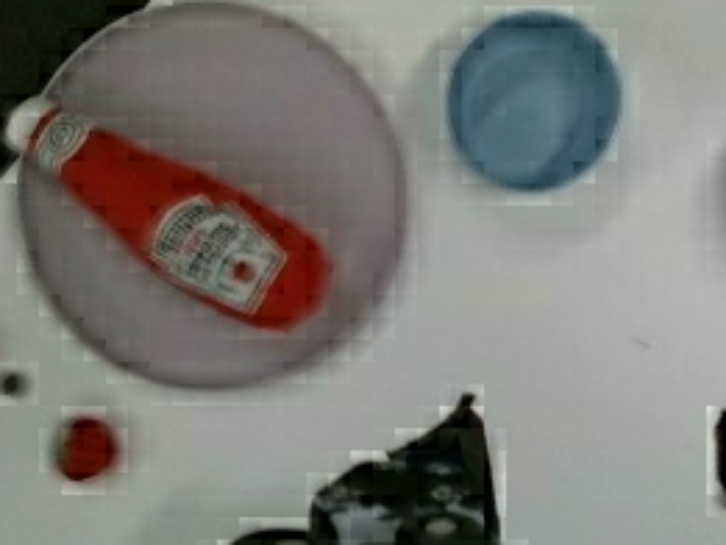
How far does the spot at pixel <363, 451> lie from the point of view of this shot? approximately 56.2 centimeters
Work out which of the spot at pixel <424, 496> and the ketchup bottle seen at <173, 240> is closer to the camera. the spot at pixel <424, 496>
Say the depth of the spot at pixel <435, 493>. approximately 12.0 centimeters
